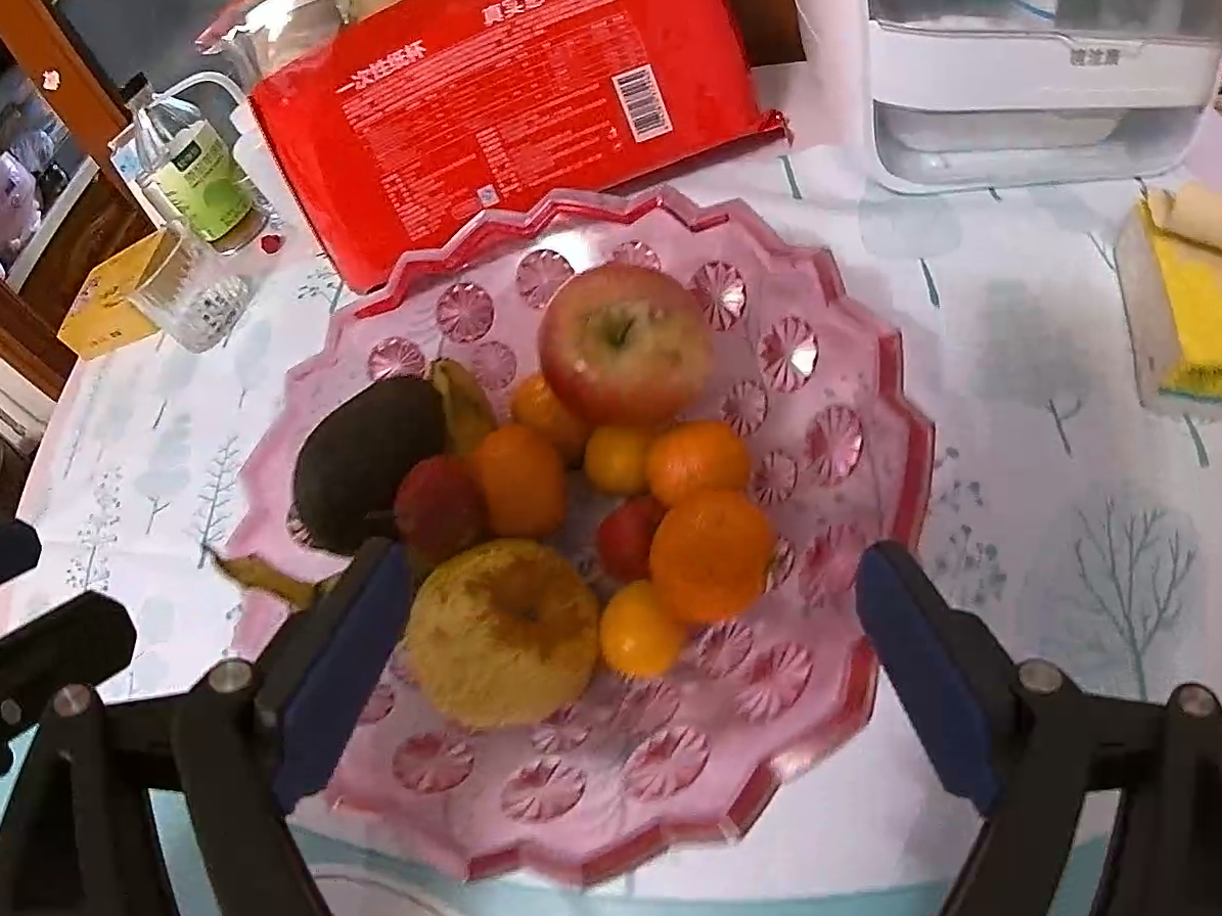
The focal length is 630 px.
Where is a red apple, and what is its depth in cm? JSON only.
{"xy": [622, 331], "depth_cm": 21.7}
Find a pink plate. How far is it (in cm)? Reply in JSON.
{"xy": [639, 770], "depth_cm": 16.5}
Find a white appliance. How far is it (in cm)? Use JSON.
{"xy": [1020, 27], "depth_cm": 21.1}
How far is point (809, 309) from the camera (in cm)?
22.9
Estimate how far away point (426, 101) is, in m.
0.30
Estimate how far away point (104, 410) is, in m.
0.43
